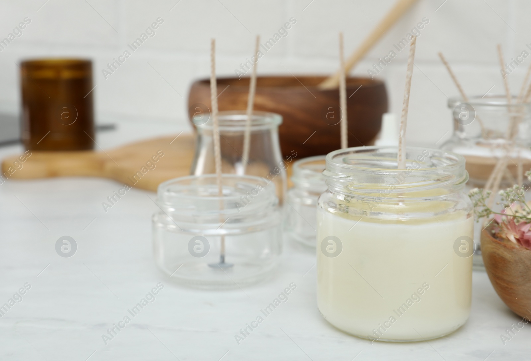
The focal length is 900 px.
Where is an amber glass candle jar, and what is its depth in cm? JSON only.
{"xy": [57, 105], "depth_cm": 77.9}
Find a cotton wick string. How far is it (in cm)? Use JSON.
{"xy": [250, 108], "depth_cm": 56.6}
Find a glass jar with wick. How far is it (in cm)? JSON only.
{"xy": [394, 244], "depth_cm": 44.1}
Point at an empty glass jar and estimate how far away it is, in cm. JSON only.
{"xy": [216, 230], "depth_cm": 51.9}
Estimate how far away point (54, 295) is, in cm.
50.9
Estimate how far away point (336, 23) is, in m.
0.849
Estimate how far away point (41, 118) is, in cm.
78.4
